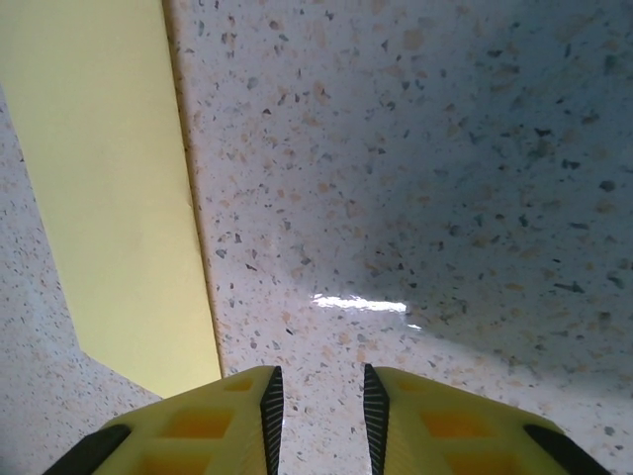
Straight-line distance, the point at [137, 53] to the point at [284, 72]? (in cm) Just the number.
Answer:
5.1
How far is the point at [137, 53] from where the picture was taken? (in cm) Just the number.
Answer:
11.5
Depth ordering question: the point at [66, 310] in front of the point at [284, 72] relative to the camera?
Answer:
No.
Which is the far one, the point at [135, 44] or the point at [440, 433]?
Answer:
point at [135, 44]
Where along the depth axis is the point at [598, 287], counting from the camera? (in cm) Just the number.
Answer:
8.1
